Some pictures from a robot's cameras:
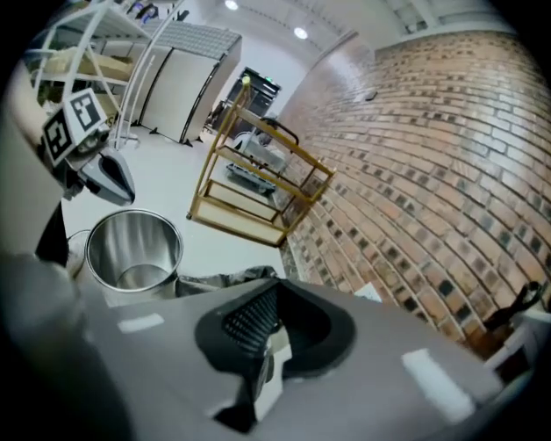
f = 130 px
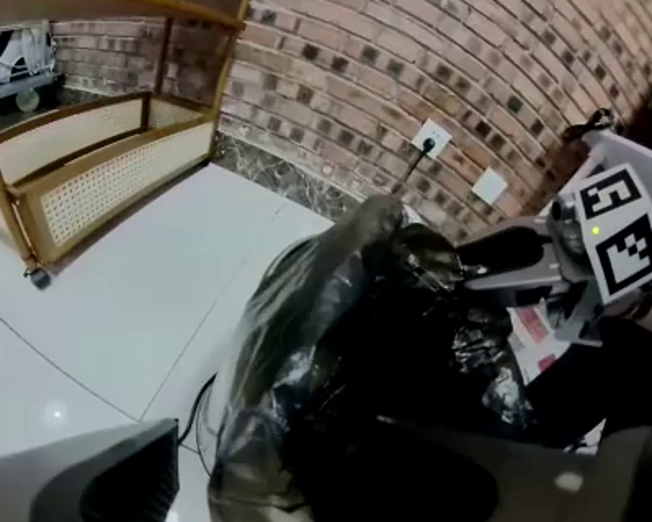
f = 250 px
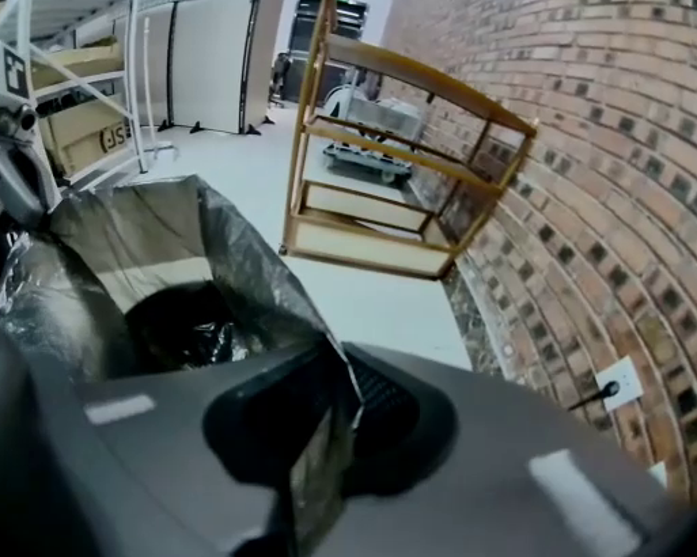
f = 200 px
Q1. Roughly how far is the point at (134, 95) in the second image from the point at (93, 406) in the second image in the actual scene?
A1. 34.4 in

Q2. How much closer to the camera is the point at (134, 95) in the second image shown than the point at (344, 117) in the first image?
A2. 11.8 in

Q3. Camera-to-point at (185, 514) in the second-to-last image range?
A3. 7.1 in

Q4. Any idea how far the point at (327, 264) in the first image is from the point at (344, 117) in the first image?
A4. 46.6 in

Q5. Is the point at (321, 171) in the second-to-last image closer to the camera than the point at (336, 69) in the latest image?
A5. yep

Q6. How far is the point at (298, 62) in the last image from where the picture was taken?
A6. 105.2 in

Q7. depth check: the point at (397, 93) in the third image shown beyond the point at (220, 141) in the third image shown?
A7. yep

